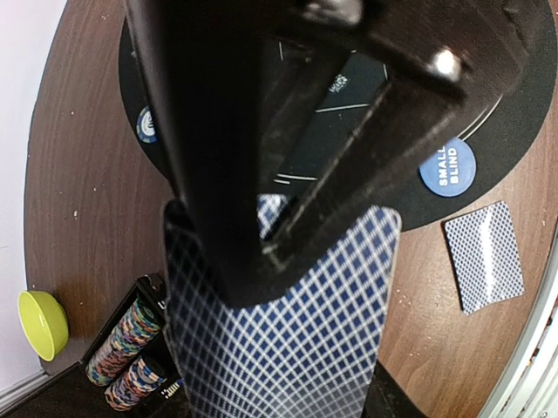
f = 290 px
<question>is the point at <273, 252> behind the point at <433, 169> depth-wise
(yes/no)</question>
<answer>No.</answer>
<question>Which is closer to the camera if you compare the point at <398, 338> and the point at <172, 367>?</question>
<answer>point at <398, 338></answer>
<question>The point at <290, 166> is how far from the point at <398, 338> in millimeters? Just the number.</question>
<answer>177</answer>
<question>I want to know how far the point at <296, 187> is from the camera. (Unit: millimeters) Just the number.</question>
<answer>240</answer>
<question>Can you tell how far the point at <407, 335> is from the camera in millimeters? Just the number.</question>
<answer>229</answer>
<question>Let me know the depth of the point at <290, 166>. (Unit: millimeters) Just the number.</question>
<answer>239</answer>
